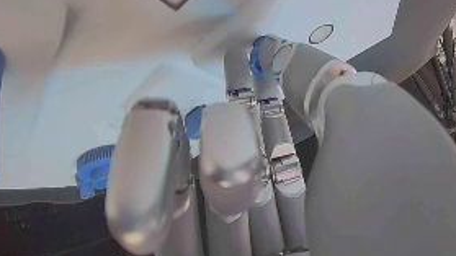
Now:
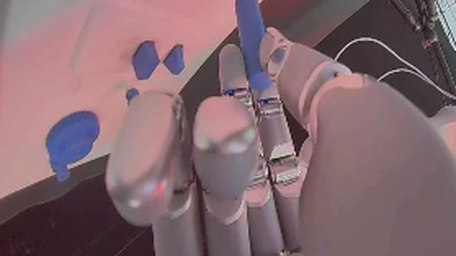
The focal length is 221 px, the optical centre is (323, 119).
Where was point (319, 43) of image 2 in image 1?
hidden
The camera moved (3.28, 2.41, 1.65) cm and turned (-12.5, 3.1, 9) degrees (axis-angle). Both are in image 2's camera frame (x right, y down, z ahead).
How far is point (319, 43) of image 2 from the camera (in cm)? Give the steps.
Match in image 1: hidden, so can't triangulate
Depth by eye ≈ 63.6 cm
